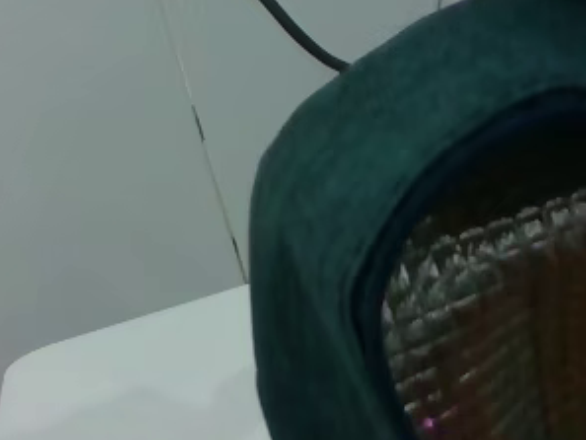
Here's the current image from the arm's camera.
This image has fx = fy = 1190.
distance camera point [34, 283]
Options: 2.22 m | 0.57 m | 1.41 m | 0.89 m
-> 1.41 m
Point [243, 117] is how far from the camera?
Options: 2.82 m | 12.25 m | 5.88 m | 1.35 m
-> 1.35 m
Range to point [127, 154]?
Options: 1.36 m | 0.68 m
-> 1.36 m
